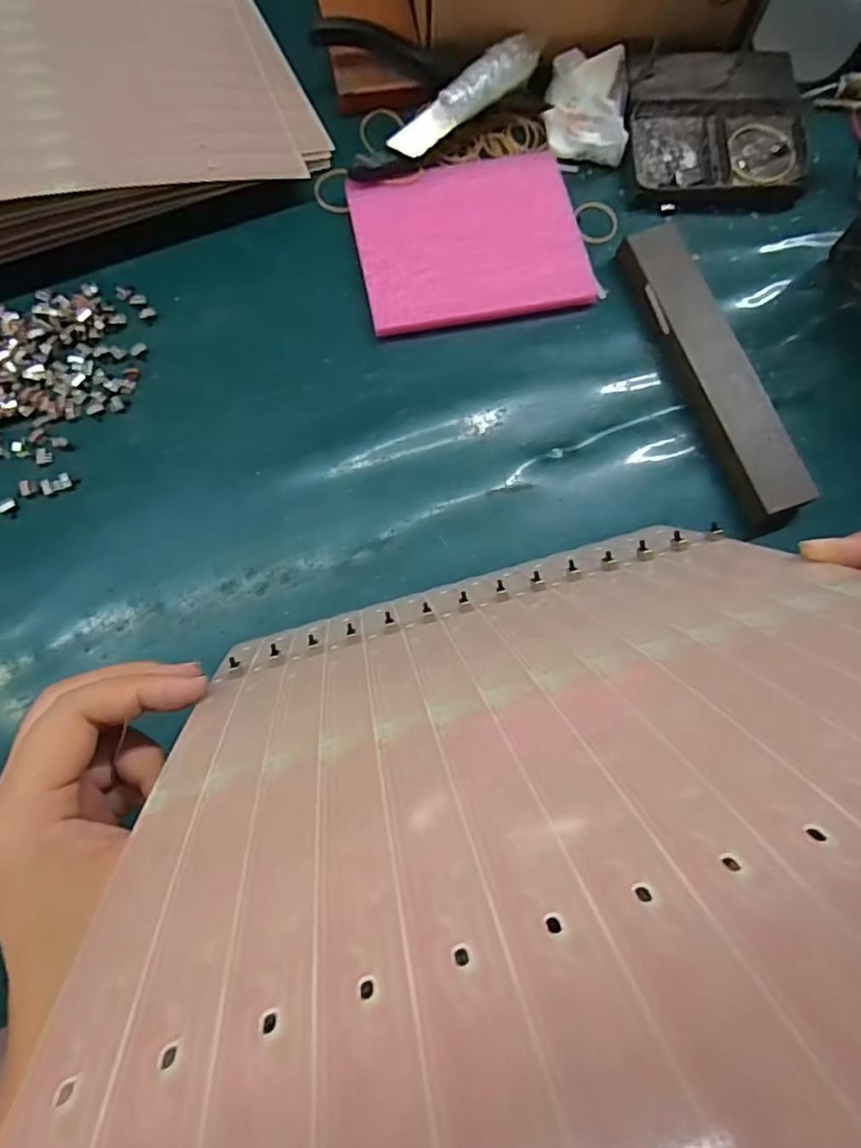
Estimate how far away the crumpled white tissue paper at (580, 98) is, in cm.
39.2
